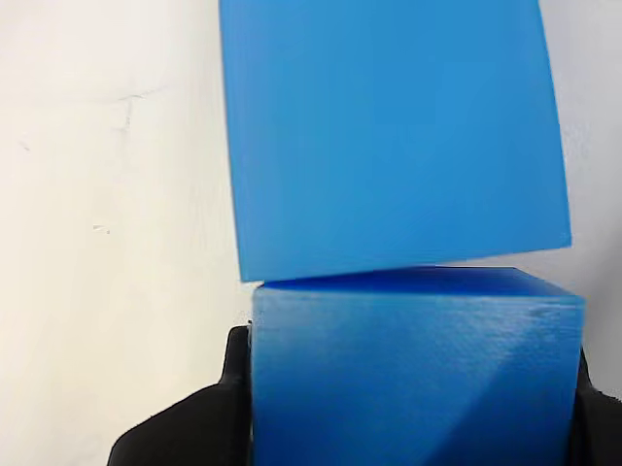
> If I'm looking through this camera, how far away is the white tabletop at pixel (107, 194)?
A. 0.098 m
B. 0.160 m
B
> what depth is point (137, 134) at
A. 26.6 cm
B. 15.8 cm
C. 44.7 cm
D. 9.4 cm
B
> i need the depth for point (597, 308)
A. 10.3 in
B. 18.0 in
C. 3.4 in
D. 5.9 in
D
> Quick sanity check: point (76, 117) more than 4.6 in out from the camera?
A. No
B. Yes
B
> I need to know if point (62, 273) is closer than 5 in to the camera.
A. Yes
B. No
B
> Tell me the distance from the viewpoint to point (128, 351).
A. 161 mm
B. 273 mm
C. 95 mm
A
